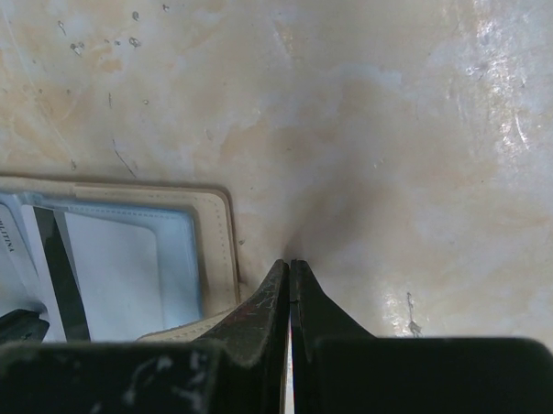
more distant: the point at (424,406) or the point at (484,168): the point at (484,168)
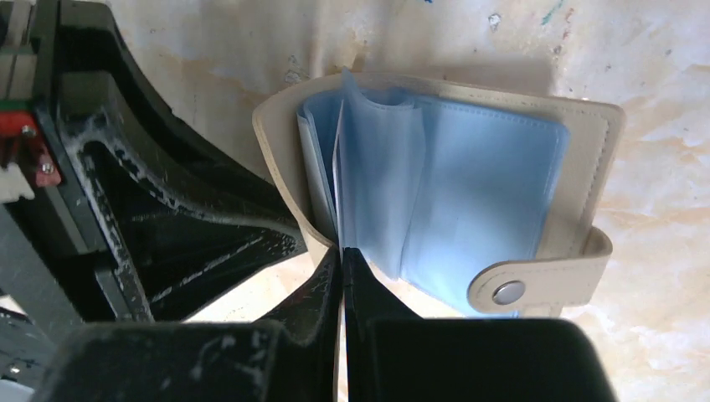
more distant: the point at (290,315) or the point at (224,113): the point at (224,113)
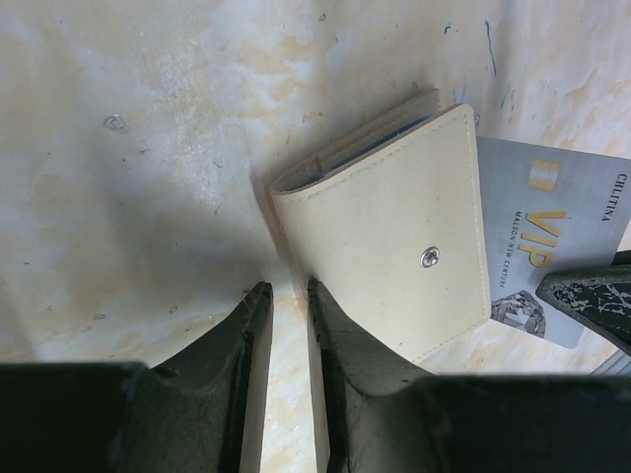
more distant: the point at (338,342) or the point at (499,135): the point at (499,135)
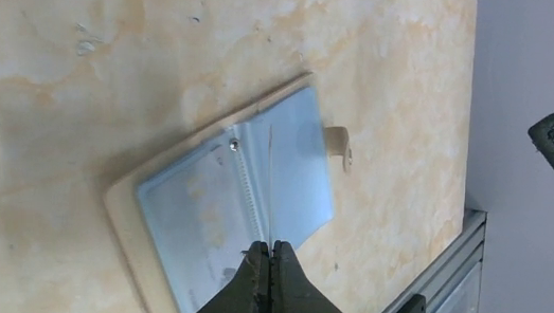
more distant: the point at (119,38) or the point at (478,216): the point at (478,216)
